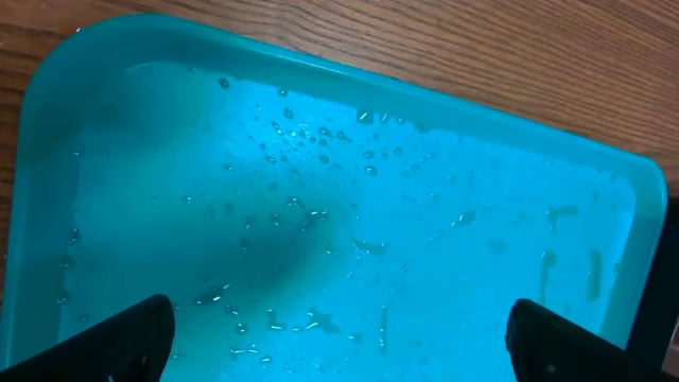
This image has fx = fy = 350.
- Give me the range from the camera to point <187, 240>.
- 162 millimeters
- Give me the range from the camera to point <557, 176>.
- 244 millimeters
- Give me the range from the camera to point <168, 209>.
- 157 millimeters
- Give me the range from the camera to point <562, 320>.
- 78 millimeters
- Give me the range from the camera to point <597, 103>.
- 250 millimeters
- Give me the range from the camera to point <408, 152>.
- 196 millimeters
